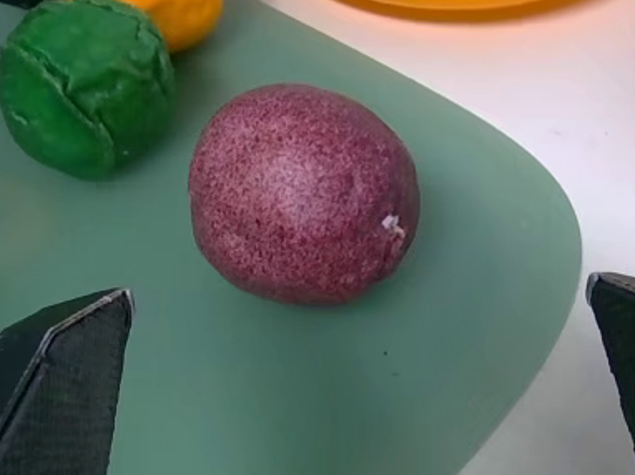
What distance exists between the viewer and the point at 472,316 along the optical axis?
0.615 ft

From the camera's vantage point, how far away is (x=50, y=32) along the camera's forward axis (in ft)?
0.668

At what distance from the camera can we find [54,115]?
0.204 metres

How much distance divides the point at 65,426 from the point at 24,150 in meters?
0.169

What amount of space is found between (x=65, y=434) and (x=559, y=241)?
0.168 meters

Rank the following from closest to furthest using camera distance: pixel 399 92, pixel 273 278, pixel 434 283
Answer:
pixel 273 278 → pixel 434 283 → pixel 399 92

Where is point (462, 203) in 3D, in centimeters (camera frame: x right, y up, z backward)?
(4.7, 1.1, -21.5)

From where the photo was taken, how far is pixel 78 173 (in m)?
0.222

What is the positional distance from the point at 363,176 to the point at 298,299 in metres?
0.036

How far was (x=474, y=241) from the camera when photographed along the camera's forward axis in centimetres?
20.4

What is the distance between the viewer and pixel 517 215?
21.1 centimetres

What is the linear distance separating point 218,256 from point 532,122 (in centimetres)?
13.5

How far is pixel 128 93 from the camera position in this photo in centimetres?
21.2

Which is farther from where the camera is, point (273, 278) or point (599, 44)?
point (599, 44)

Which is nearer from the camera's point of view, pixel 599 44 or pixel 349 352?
pixel 349 352

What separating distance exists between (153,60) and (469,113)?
11.4 centimetres

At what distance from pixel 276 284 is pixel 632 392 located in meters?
0.092

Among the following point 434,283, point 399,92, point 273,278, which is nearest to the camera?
point 273,278

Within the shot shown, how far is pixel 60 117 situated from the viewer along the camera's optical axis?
0.671 feet

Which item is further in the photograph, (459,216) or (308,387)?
(459,216)

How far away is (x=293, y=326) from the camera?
187mm

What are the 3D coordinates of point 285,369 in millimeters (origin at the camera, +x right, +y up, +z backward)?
(-9, -36, -178)

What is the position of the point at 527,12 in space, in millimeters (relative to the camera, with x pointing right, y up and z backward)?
(91, 97, -288)
